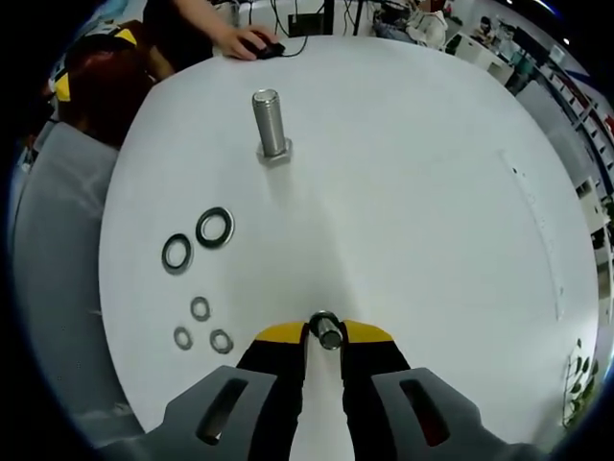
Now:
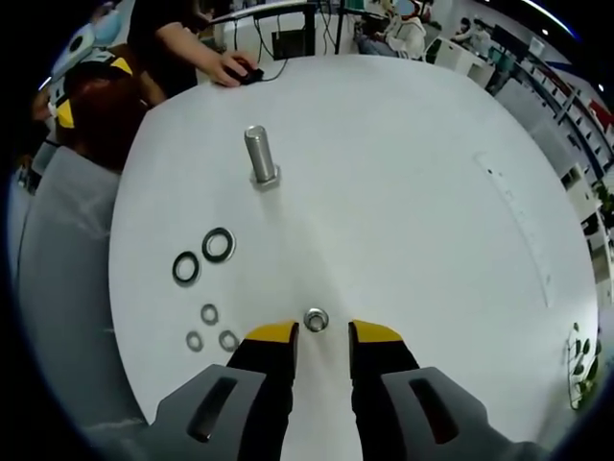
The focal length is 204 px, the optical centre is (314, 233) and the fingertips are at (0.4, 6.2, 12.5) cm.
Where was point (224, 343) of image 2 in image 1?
[215, 343]
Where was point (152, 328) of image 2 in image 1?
[138, 320]
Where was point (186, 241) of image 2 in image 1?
[179, 222]
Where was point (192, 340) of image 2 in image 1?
[180, 337]
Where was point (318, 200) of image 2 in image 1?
[333, 181]
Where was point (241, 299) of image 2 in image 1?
[237, 291]
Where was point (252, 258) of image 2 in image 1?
[253, 244]
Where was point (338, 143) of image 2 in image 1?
[358, 121]
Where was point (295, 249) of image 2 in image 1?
[305, 235]
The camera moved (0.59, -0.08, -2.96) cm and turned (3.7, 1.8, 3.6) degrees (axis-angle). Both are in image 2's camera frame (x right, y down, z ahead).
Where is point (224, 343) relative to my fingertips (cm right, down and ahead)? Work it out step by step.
In image 1: (215, 343)
Lens distortion: noticeable, but triangulation still works here
Corrected for the turn = (215, 343) rotated by (-3.7, -1.8, -3.6) degrees = (211, 369)
Parallax in y = 369 - 343 = 26 px
Pixels from centre = 369 - 233 = 136 px
Depth = (focal length · move down - pixels from centre · move ahead) / parallax = (204 · (-0.08) - 136 · (-2.96)) / 26 = (-16.32 - (-402.56)) / 26 = 386.24 / 26 = 14.9 cm
Right of the camera ≈ -7.9 cm
Down from the camera ≈ 9.7 cm
Offset = (right, down, depth) - fingertips = (-7.9, 9.7, 14.9) - (0.4, 6.2, 12.5) = (-8.3, 3.5, 2.4) cm
Between the fingers? no
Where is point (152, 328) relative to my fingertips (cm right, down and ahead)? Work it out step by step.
In image 1: (138, 320)
Lens distortion: too large to triangulate
Depth ≈ 14.3 cm
Right of the camera ≈ -16.8 cm
Down from the camera ≈ 9.8 cm
Offset = (right, down, depth) - fingertips = (-16.8, 9.8, 14.3) - (0.4, 6.2, 12.5) = (-17.2, 3.6, 1.8) cm
Between the fingers? no
